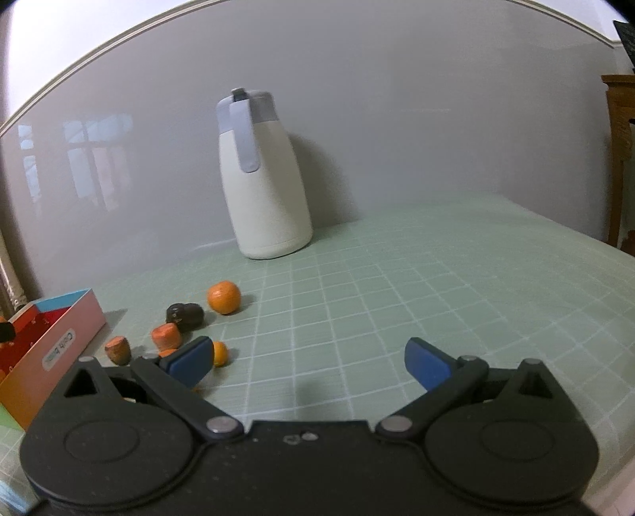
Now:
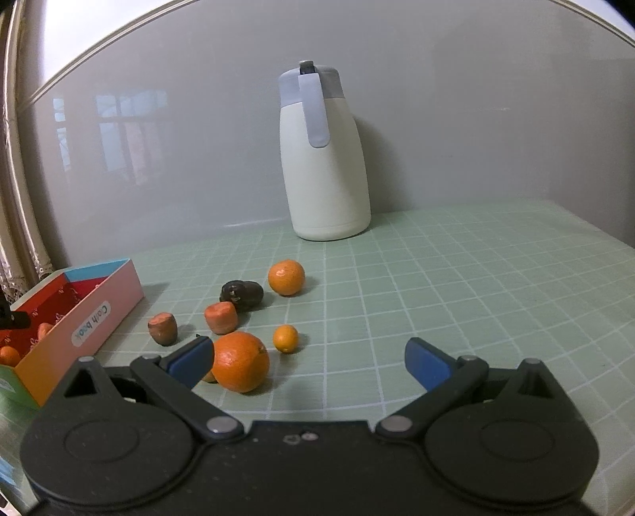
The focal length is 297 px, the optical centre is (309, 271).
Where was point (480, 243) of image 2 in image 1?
[417, 248]
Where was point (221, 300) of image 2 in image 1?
[167, 322]
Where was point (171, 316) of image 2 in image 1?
[124, 339]
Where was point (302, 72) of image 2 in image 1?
[235, 99]
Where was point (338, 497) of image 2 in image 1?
on the gripper
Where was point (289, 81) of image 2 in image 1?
[224, 109]
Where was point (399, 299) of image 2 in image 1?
[325, 310]
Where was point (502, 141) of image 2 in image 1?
[444, 143]
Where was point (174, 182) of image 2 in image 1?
[131, 212]
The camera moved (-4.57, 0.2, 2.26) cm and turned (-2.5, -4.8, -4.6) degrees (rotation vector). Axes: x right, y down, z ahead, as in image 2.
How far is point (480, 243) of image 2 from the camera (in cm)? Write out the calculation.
Match in image 1: (417, 248)
Lens distortion: too large to triangulate
Depth by eye ≈ 34.2 cm
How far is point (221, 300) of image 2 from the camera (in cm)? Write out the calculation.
Match in image 1: (167, 322)
Lens distortion: too large to triangulate
Depth by eye ≈ 28.6 cm
